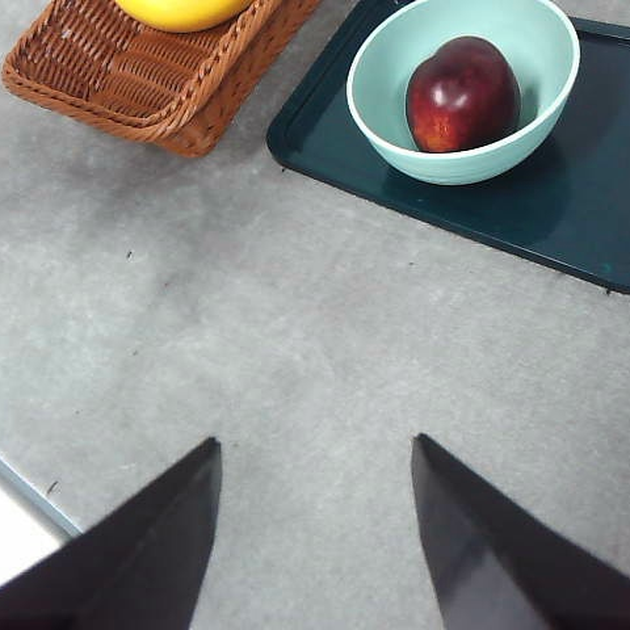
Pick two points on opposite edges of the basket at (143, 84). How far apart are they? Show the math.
Real size ~ 19.1 cm
Edges: (3, 78), (257, 78)
Apparent size = 257 - 3 = 254 px
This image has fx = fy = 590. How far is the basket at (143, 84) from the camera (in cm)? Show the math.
Depth = focal length * real size / apparent size = 590 * 19.1 / 254 = 44.4 cm
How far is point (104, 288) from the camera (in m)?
0.405
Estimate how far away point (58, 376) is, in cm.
38.6
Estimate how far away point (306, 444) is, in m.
0.315
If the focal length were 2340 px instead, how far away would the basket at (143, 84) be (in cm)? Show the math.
Depth = focal length * real size / apparent size = 2340 * 19.1 / 254 = 176.0 cm
